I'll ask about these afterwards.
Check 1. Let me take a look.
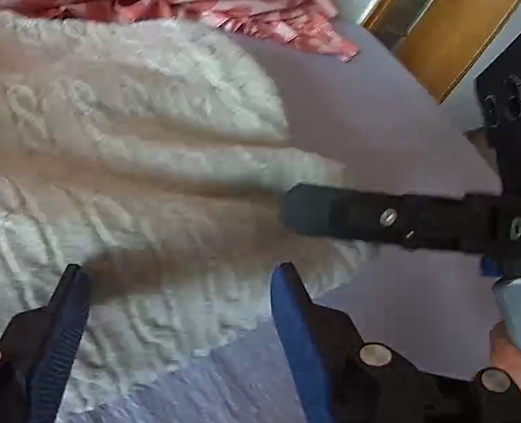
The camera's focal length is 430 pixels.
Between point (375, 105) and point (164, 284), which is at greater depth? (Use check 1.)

Point (375, 105).

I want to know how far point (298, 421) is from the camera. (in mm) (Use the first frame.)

Approximately 200 millimeters.

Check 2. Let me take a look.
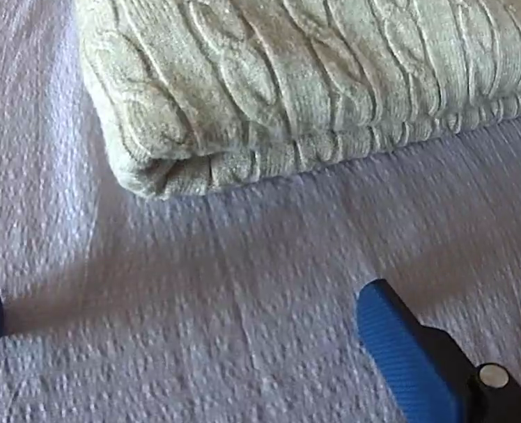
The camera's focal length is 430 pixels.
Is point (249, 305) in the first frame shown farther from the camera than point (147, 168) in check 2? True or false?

True.

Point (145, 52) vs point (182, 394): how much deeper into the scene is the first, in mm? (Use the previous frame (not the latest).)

Approximately 54 millimeters.

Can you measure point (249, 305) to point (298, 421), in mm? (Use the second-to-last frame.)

Approximately 76 millimeters.

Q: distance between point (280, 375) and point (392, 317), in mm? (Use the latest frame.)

Approximately 35 millimeters.

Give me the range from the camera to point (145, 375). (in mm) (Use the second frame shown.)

Approximately 107 millimeters.

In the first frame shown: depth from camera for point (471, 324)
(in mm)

Approximately 327 millimeters.

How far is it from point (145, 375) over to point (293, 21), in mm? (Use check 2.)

Approximately 110 millimeters.

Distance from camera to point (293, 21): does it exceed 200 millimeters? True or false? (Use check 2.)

False.

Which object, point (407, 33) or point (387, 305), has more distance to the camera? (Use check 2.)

Point (407, 33).

